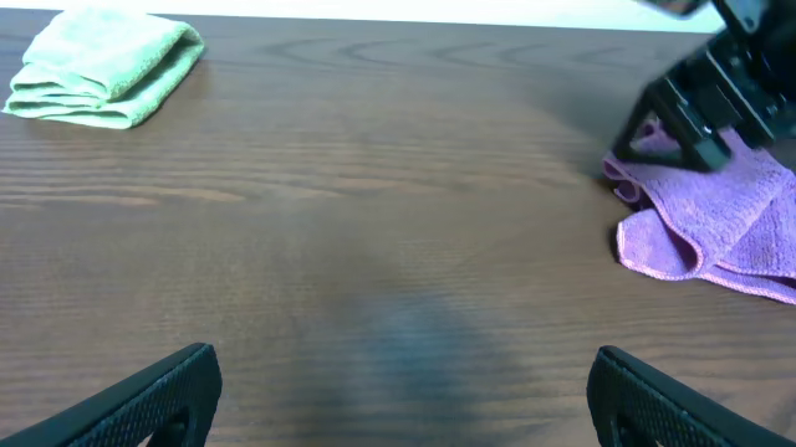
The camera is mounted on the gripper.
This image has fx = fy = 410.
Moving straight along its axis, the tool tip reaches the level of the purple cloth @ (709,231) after 7.1 in.
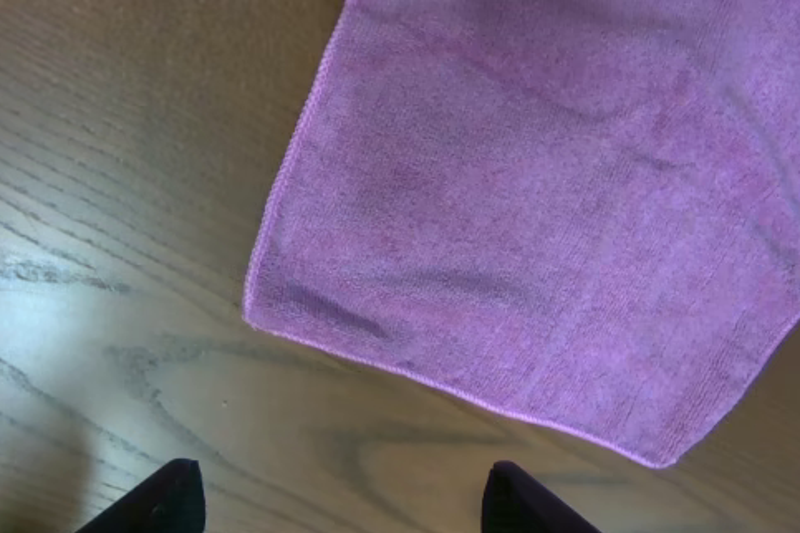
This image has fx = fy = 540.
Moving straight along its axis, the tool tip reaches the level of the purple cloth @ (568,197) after 7.5 in.
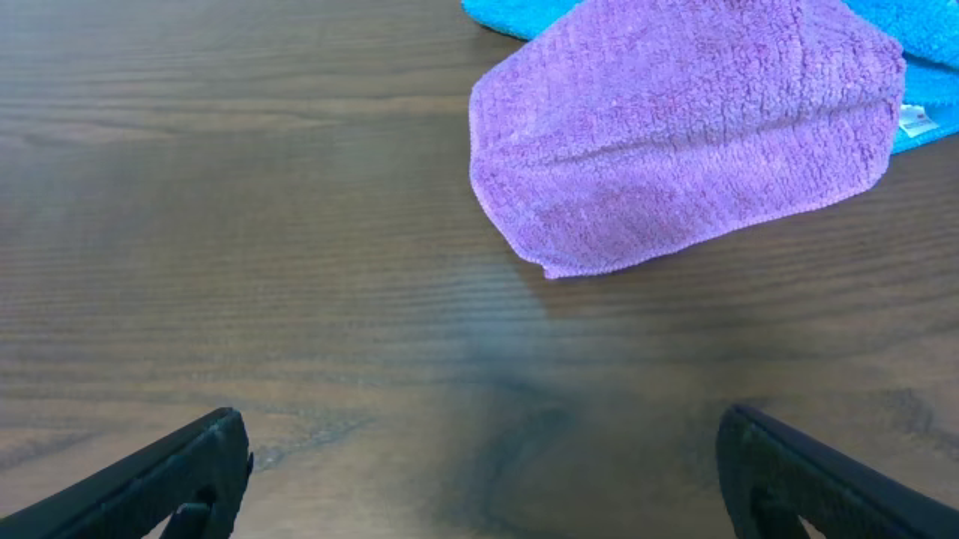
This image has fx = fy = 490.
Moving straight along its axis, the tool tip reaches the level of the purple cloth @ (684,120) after 6.3 in.
